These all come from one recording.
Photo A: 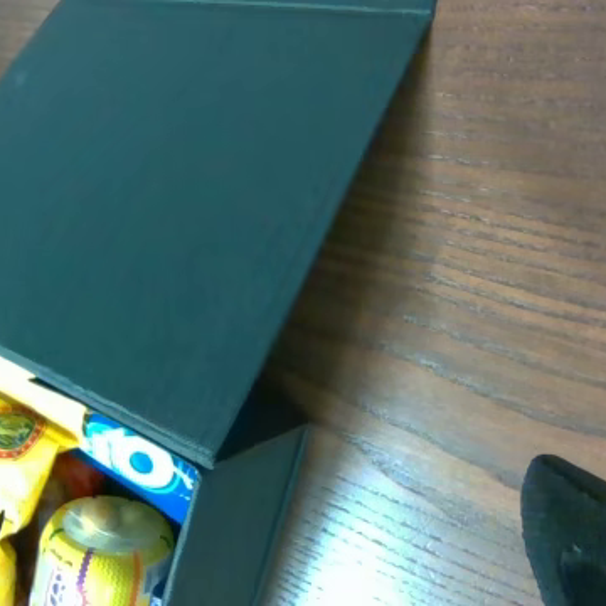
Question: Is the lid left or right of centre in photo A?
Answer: left

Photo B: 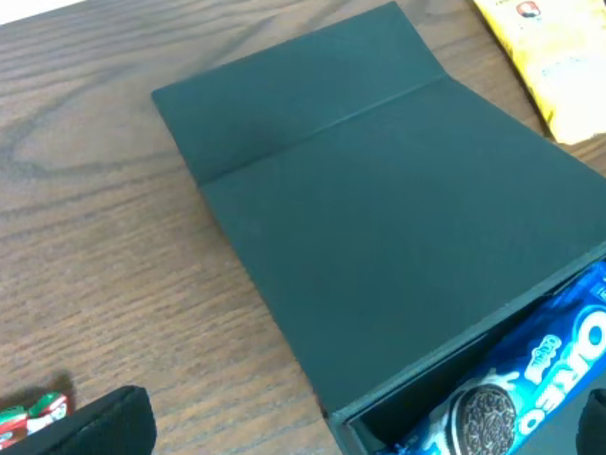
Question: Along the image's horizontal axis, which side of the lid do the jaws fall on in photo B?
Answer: left

